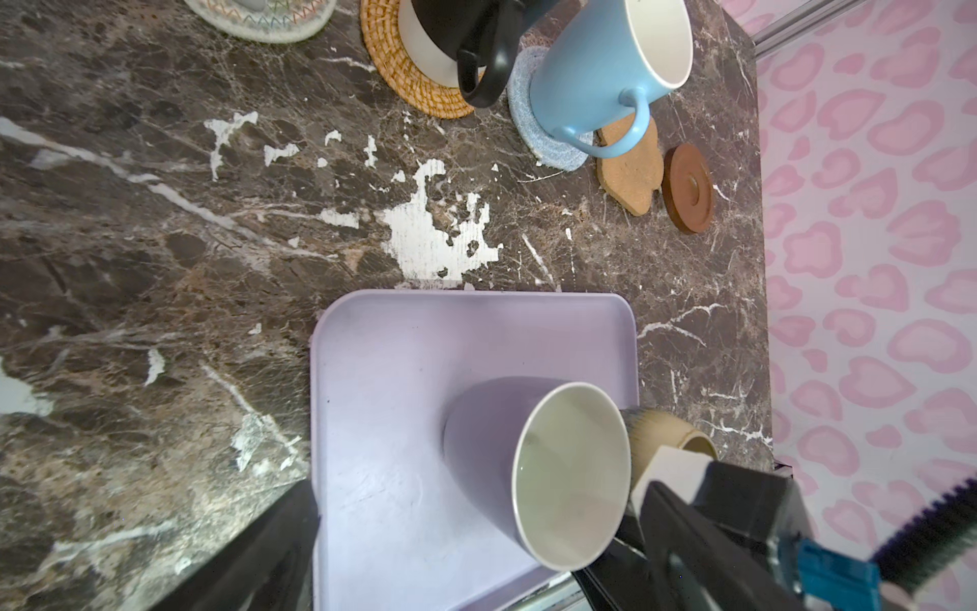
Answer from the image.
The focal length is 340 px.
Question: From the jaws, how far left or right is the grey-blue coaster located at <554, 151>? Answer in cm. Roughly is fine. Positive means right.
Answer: 8

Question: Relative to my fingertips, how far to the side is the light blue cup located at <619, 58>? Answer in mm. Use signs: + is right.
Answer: 99

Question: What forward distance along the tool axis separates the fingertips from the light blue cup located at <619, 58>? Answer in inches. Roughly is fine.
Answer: 8

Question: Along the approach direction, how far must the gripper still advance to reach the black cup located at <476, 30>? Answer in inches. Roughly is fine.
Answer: 7

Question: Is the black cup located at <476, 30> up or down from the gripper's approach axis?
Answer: up

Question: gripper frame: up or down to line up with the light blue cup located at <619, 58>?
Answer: up

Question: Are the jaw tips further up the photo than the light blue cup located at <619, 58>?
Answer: no

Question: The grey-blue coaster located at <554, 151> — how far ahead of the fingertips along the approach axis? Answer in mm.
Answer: 285

